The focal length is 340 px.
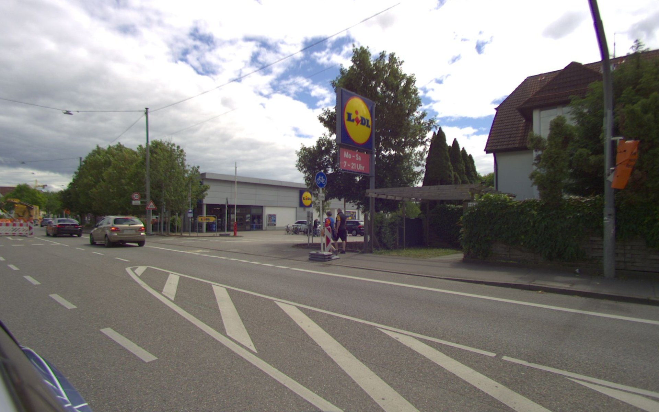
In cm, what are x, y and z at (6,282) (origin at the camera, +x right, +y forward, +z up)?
(-693, 746, -164)

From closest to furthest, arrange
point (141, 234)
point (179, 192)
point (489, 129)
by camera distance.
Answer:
point (141, 234), point (489, 129), point (179, 192)

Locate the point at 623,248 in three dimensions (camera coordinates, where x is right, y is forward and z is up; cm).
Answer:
(754, 864, -107)

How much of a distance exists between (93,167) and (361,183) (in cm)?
3600

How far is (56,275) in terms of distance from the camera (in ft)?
27.3

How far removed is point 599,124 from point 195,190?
26182 millimetres

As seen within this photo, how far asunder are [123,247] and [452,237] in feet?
54.5

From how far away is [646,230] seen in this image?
27.1 ft

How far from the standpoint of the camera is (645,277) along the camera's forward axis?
813 centimetres

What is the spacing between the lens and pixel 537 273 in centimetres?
879

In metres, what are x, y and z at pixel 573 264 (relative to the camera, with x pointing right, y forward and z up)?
(6.75, 9.30, -1.59)

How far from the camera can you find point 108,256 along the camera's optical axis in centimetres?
1237

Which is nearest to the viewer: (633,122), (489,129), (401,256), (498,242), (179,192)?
(633,122)

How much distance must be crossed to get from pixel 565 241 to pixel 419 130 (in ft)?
32.9

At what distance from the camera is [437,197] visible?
1749 centimetres

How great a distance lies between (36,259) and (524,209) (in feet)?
51.5

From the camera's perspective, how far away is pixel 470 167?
20.5 m

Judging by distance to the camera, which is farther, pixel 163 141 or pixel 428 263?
pixel 163 141

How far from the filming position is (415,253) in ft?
45.1

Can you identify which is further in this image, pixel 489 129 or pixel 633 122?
pixel 489 129

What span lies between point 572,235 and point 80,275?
41.5 feet

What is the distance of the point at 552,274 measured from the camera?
859cm

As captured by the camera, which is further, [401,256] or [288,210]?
[288,210]
